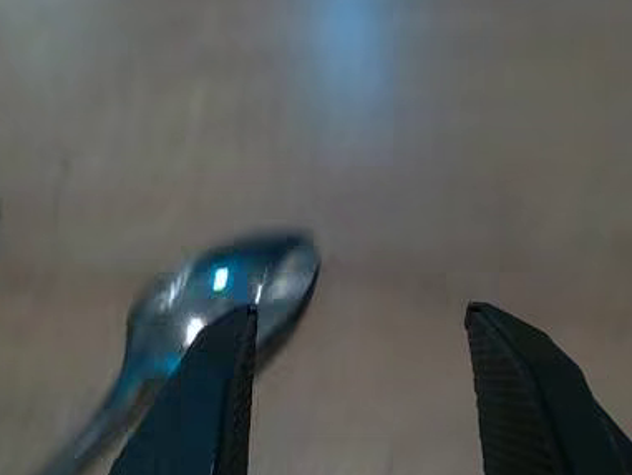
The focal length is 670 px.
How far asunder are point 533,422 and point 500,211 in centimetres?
12.9

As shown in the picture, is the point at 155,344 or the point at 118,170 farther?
the point at 118,170

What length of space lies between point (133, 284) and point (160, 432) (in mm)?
133

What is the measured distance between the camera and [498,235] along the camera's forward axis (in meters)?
0.195

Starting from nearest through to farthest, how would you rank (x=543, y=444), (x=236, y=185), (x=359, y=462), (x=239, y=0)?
(x=543, y=444)
(x=359, y=462)
(x=236, y=185)
(x=239, y=0)

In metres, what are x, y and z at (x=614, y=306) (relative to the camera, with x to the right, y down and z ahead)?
(0.075, 0.017, 0.173)

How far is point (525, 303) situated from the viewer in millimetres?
176

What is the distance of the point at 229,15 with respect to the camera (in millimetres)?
316

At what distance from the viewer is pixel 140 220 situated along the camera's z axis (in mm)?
223

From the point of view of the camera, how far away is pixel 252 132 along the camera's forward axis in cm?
24.9

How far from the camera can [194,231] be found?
21.4cm

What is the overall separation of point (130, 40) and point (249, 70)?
73 mm

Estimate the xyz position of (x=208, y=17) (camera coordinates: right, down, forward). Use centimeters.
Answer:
(-5.1, -10.4, 31.8)

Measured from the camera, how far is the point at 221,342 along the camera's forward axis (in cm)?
9.1

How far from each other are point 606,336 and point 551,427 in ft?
0.334

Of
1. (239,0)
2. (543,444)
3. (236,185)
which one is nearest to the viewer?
(543,444)

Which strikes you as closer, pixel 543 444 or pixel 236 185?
pixel 543 444

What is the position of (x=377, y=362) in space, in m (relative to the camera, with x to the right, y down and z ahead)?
(0.015, 0.032, 0.171)

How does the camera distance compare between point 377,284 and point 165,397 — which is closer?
point 165,397

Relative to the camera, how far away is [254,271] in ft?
0.642

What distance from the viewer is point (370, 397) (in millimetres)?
165

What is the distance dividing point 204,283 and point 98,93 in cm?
13.3

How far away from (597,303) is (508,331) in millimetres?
91
